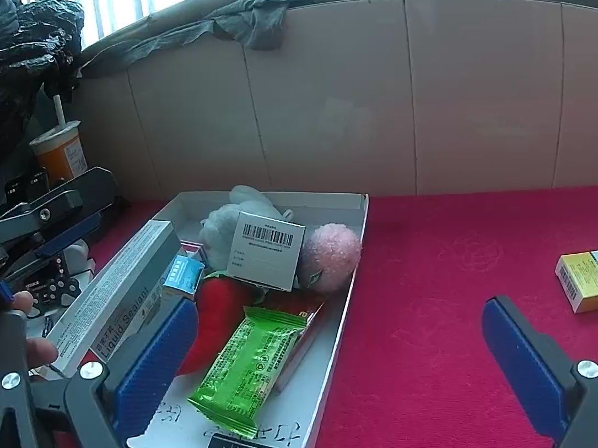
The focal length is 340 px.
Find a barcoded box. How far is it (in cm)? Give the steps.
Location: (266, 249)
Edge pixels: (232, 242), (298, 260)
Span in pixels = sqrt((298 - 232)^2 + (260 - 242)^2) = 68 px
Real span: about 5.0 cm
Depth = focal length * real span / span in pixels = 340 * 5.0 / 68 = 25.0 cm
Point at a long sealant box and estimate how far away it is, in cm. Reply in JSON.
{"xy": [123, 298], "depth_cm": 21.7}
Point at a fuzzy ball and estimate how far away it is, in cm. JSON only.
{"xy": [332, 257], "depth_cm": 25.2}
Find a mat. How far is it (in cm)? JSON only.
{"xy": [427, 265], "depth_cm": 32.1}
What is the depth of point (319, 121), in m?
0.41
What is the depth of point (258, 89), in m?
0.40
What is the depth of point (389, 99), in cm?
38.9
